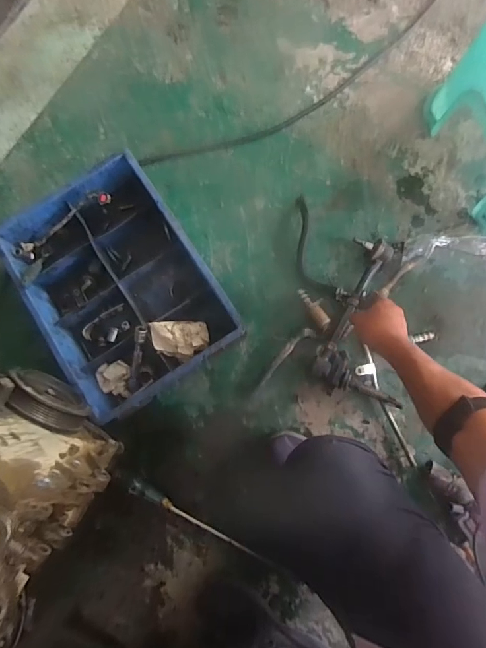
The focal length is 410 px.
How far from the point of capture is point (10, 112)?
37.11 inches

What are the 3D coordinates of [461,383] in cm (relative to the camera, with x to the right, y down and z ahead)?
(23.0, 6.3, 43.3)

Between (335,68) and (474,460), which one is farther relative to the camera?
(335,68)

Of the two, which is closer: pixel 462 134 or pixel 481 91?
pixel 481 91

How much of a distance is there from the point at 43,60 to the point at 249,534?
3.629ft

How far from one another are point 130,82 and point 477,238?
2.681 feet

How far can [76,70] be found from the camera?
37.17 inches

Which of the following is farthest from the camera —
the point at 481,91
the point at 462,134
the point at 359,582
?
the point at 462,134

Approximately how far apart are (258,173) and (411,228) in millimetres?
338

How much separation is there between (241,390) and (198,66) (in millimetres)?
720

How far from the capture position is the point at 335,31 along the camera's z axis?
0.89 metres

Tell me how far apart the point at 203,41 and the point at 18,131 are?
1.532 feet

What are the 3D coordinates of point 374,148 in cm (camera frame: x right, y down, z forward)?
(28.1, -37.5, 87.8)

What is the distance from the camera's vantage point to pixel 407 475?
759mm

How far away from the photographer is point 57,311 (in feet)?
2.66

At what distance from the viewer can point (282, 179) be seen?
2.832ft

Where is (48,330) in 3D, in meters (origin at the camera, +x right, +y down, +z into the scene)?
(-0.353, 0.013, 0.748)

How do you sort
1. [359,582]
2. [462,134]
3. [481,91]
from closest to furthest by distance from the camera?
[359,582] → [481,91] → [462,134]

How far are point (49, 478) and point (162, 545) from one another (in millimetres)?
385

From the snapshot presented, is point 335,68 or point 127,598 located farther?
point 335,68

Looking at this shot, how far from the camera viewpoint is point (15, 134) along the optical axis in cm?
93.4

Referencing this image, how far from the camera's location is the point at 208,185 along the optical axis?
34.45 inches

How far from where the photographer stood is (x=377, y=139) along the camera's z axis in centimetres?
88.0
